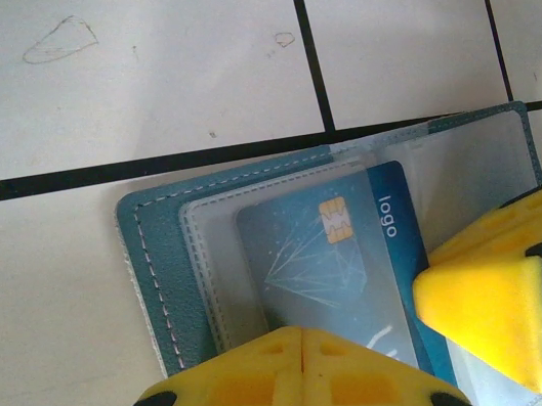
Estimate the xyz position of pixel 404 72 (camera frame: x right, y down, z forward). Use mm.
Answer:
(46, -45, 137)

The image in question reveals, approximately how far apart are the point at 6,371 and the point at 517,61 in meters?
0.207

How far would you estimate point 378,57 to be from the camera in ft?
0.431

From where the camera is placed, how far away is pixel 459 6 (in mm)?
156

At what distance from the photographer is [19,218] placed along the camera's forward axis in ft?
0.265

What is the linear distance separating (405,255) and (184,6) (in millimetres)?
89

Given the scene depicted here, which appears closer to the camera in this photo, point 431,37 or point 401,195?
point 401,195

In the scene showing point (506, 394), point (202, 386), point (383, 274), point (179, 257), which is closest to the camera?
point (202, 386)

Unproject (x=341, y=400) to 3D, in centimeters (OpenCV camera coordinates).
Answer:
(1.3, 3.5, 7.2)

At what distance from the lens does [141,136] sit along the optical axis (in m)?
0.093

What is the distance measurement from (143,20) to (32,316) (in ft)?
0.226

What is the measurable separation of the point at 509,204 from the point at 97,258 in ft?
0.388

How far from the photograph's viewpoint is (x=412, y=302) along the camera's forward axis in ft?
0.375

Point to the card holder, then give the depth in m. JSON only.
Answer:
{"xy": [151, 252], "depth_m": 0.086}

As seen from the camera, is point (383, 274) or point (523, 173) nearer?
point (383, 274)

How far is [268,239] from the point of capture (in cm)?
9.5

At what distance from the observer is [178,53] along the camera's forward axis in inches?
3.93

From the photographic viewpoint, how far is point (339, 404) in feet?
0.234
